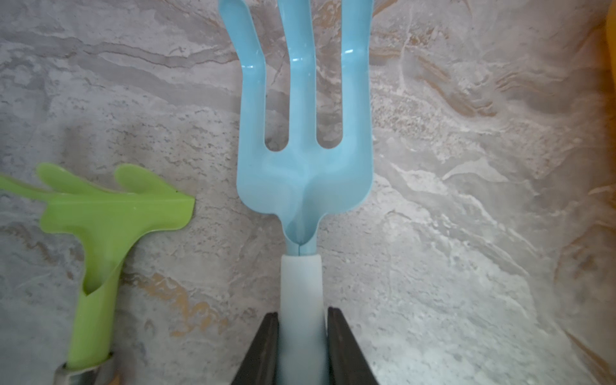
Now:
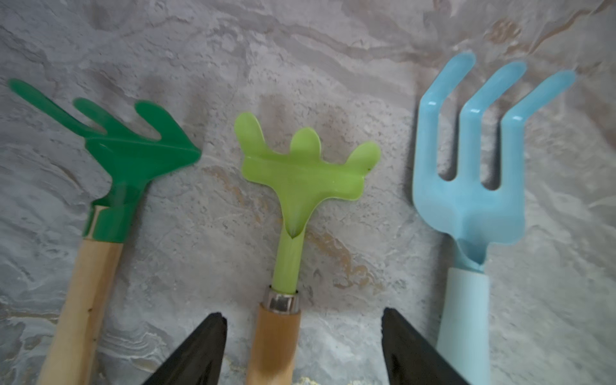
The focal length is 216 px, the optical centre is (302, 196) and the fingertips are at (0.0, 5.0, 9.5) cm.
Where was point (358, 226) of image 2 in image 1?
[194, 257]
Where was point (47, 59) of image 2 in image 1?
out of view
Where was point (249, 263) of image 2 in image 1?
[62, 333]
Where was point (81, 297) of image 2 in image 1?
out of view
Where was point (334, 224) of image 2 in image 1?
[165, 260]
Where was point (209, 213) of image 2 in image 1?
[8, 282]
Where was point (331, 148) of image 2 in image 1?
[155, 172]
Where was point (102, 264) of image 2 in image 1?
out of view
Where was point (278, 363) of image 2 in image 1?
out of view
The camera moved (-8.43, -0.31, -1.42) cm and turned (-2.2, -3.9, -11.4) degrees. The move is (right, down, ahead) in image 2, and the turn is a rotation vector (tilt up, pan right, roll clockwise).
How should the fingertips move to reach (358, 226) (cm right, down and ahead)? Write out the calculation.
Match in image 1: (194, 257)
Lens distortion: small
Corrected for the turn = (194, 257) rotated by (2.2, 3.9, 11.4) degrees = (204, 226)
Parallax in x = 204 - 358 = -154 px
Pixels from centre = 204 - 302 = -98 px
Depth = (focal length × move right - pixels from centre × move ahead) / parallax = (216 × (-8.43) - (-98) × (-1.42)) / (-154) = (-1820.88 - 139.16) / (-154) = -1960.04 / (-154) = 12.7 cm
Right of the camera = (x - centre x) × depth / focal length = (358 - 302) × 12.7 / 216 = 3.3 cm
Down from the camera = (y - centre y) × depth / focal length = (226 - 196) × 12.7 / 216 = 1.8 cm
Offset = (right, down, depth) - fingertips = (3.3, 1.8, 12.7) - (0.0, 5.0, 9.5) = (3.3, -3.2, 3.2) cm
Between the fingers? no
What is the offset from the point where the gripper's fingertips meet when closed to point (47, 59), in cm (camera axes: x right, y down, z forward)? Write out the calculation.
Match in image 1: out of view, so can't triangulate
Depth by eye ≈ 14.1 cm
Right of the camera ≈ -16.7 cm
Down from the camera ≈ -8.5 cm
Offset = (right, down, depth) - fingertips = (-16.7, -8.5, 14.1) - (0.0, 5.0, 9.5) = (-16.7, -13.5, 4.6) cm
Between the fingers? no
